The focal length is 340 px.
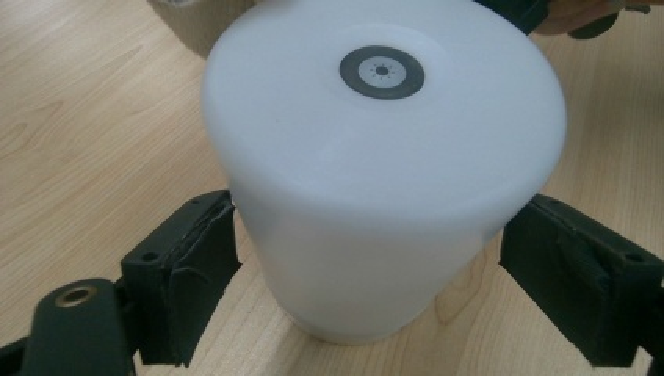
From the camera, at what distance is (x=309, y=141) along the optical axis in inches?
2.16

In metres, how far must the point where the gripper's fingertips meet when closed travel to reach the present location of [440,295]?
0.09

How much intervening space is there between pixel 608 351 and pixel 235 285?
146 mm

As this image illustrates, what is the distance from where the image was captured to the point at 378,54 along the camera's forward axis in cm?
6.6

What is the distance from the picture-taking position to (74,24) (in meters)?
0.28

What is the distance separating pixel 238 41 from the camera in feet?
0.22

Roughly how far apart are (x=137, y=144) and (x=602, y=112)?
323mm

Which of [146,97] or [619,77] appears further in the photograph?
[619,77]

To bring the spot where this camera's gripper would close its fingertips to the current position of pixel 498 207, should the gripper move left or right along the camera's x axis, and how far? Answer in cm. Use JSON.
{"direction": "right", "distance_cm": 1.6}

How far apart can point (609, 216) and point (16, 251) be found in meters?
0.33

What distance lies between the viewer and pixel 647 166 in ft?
0.72

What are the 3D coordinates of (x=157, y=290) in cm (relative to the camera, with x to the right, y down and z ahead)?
(-3.2, 1.9, 6.2)

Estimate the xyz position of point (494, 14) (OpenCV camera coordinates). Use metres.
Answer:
(0.036, -0.038, 0.074)

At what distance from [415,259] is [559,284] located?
3.3 cm

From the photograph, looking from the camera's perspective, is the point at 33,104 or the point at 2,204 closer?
the point at 2,204

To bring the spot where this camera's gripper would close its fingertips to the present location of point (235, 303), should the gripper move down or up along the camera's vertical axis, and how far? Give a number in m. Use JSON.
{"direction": "down", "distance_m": 0.048}

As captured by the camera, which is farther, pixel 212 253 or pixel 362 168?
pixel 212 253

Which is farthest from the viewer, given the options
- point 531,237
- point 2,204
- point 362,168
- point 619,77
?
point 619,77

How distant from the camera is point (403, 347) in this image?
6.15 inches

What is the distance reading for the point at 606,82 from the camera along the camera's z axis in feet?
0.86

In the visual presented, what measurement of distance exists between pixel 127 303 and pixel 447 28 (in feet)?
0.27

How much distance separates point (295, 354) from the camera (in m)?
0.15

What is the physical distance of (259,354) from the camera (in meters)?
0.15

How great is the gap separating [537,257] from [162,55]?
28.3 cm

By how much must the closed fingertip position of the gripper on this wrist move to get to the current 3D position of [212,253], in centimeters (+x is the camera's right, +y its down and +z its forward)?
(-3.8, 0.8, -3.5)

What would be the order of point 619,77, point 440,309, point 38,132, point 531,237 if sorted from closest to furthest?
1. point 531,237
2. point 440,309
3. point 38,132
4. point 619,77

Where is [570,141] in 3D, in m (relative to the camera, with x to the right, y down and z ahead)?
(0.162, -0.032, 0.229)
